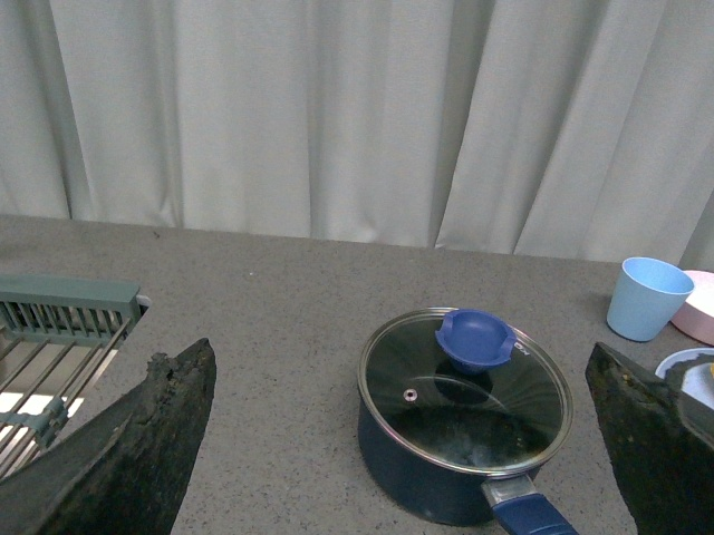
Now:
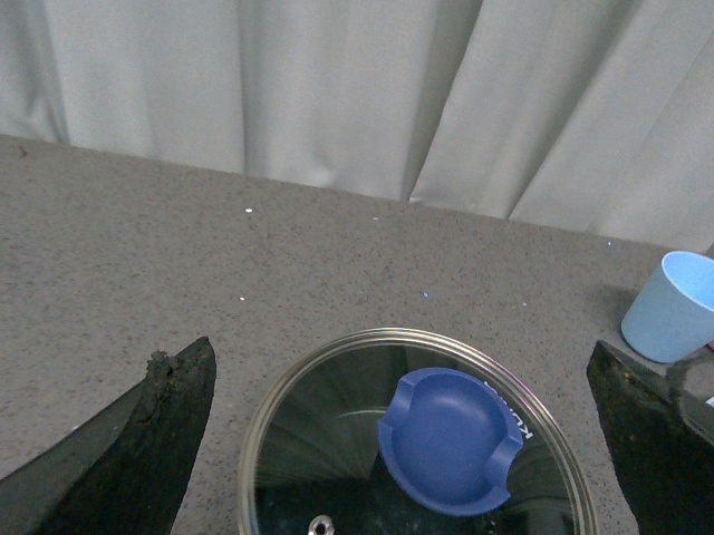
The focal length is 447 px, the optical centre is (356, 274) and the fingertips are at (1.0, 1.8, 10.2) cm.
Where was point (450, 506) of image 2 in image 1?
[481, 362]
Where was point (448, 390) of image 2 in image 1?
[472, 319]
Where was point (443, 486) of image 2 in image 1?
[475, 358]
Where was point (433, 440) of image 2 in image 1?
[467, 343]
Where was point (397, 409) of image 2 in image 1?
[445, 327]
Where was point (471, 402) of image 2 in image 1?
[485, 324]
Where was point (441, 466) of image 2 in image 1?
[473, 352]
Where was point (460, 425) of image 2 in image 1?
[481, 336]
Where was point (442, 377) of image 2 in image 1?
[468, 313]
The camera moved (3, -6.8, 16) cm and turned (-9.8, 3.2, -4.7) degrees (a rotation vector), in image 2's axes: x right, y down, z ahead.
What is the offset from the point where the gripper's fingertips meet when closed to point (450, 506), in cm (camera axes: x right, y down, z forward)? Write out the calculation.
Same point in image 1: (481, 362)
Lens distortion: small
Corrected for the turn = (481, 362) rotated by (9.8, -3.2, 4.7) degrees = (448, 292)
Disparity in y = 292 - 506 = -214 px
Pixels from centre = 292 - 274 = 18 px
Depth = (focal length × move down - pixels from centre × move ahead) / disparity = (447 × (-6.8) - 18 × 16) / (-214) = (-3039.6 - 288) / (-214) = -3327.6 / (-214) = 15.5 cm
Right of the camera = (x - centre x) × depth / focal length = (450 - 356) × 15.5 / 447 = 3.3 cm
Down from the camera = (y - centre y) × depth / focal length = (506 - 274) × 15.5 / 447 = 8.0 cm
Offset = (right, down, depth) - fingertips = (3.3, 8.0, 15.5) - (1.0, 1.8, 10.2) = (2.3, 6.2, 5.3) cm
Between the fingers? no
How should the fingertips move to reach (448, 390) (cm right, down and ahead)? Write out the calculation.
Same point in image 1: (472, 319)
Lens distortion: small
Corrected for the turn = (472, 319) rotated by (9.8, -3.2, 4.7) degrees = (444, 251)
Disparity in y = 251 - 390 = -139 px
Pixels from centre = 251 - 274 = -23 px
Depth = (focal length × move down - pixels from centre × move ahead) / disparity = (447 × (-6.8) - (-23) × 16) / (-139) = (-3039.6 - (-368)) / (-139) = -2671.6 / (-139) = 19.2 cm
Right of the camera = (x - centre x) × depth / focal length = (448 - 356) × 19.2 / 447 = 4.0 cm
Down from the camera = (y - centre y) × depth / focal length = (390 - 274) × 19.2 / 447 = 5.0 cm
Offset = (right, down, depth) - fingertips = (4.0, 5.0, 19.2) - (1.0, 1.8, 10.2) = (3.0, 3.2, 9.0) cm
Between the fingers? no
